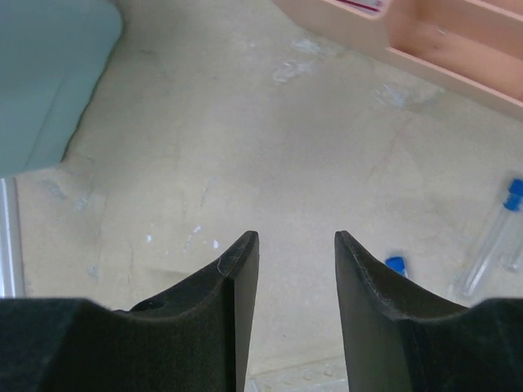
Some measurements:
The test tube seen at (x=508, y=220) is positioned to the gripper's right.
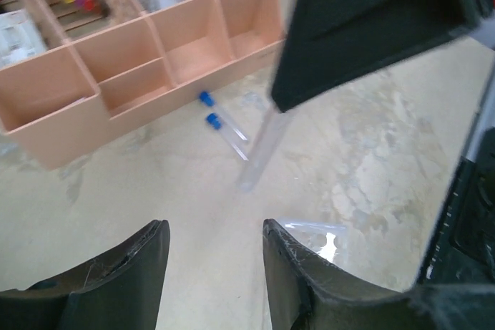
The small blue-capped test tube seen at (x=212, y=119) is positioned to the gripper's left.
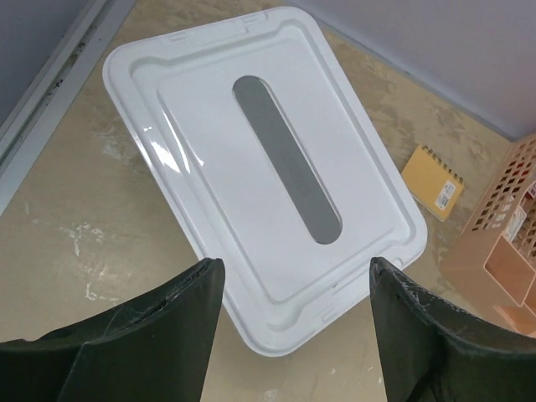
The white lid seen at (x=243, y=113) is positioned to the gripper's left.
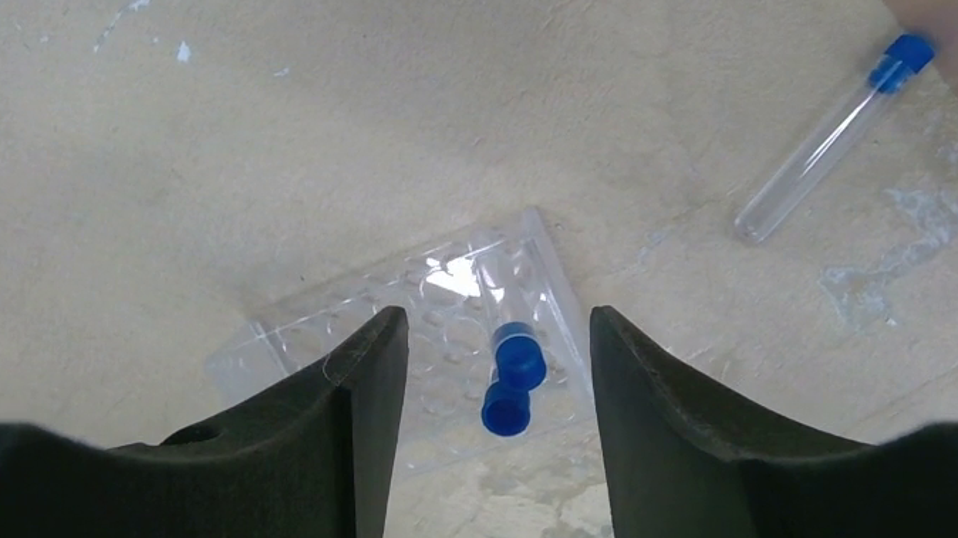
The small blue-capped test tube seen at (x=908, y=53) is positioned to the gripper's right.
